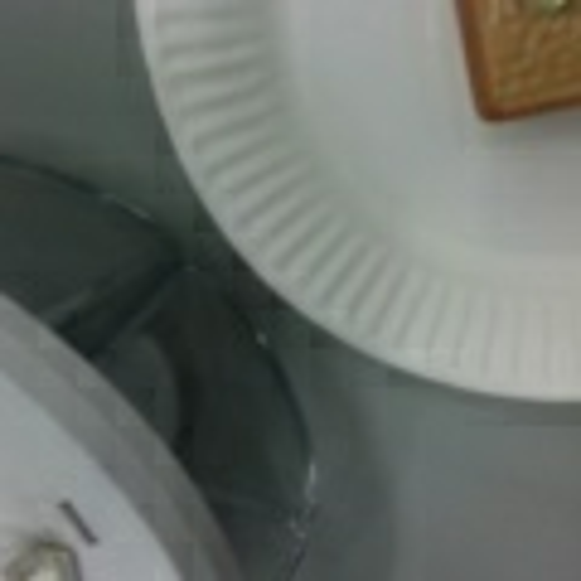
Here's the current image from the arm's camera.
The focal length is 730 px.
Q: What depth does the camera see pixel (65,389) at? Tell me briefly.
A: The distance from the camera to pixel (65,389) is 7.4 inches.
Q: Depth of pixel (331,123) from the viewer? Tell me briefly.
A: Pixel (331,123) lies at roughly 9.0 inches from the camera.
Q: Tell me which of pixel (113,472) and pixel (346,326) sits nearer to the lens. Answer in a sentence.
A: Measured from the camera, the closer of pixel (113,472) and pixel (346,326) is pixel (113,472).
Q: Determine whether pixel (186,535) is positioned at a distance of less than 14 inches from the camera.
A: Yep
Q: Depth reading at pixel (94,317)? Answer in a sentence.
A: From where the picture was taken, pixel (94,317) is about 9.3 inches away.
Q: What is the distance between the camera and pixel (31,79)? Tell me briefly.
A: The image puts pixel (31,79) at a depth of 10.1 inches.
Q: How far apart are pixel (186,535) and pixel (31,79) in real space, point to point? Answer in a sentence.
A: In the real scene, pixel (186,535) and pixel (31,79) are separated by 6.5 inches, point to point.
